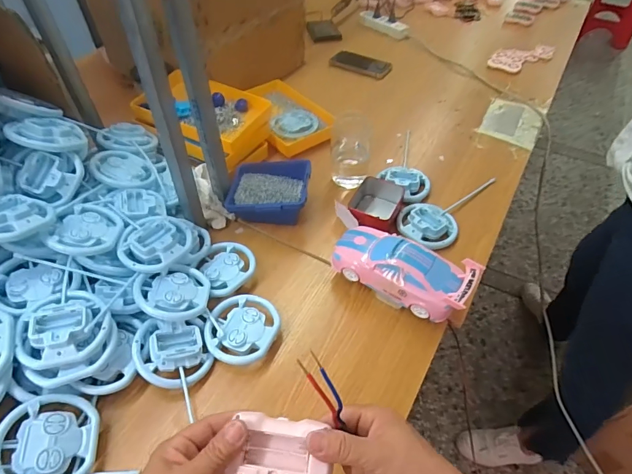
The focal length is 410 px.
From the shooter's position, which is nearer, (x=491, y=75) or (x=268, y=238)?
(x=268, y=238)

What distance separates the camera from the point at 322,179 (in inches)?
30.67

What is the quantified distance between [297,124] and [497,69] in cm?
53.8

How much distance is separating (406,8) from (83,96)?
1.025 metres

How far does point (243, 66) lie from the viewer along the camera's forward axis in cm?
90.2

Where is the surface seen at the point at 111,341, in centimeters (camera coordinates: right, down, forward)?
(-25.5, 13.0, 50.8)

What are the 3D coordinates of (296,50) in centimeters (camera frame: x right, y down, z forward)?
(-5.1, -47.2, 103.5)

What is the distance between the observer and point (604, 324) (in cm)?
76.5

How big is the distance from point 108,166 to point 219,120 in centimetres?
22.0

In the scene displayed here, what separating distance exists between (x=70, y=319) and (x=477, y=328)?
3.692 feet

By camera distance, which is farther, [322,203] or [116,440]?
[322,203]

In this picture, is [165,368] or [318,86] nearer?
[165,368]

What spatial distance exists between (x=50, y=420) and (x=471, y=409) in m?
1.031

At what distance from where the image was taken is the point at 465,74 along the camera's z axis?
101.3 centimetres

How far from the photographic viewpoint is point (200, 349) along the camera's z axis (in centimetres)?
53.8

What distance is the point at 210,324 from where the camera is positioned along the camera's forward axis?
563mm

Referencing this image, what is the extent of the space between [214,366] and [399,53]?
945 mm

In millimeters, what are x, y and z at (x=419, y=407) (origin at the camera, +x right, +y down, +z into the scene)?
(297, 489, 1172)

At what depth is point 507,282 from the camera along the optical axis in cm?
134.1

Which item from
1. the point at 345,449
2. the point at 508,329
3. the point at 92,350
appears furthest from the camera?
the point at 508,329

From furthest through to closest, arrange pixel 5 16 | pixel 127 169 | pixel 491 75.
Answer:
pixel 491 75, pixel 127 169, pixel 5 16

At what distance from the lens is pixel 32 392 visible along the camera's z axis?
48.9 centimetres

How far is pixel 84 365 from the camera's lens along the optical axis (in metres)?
0.488
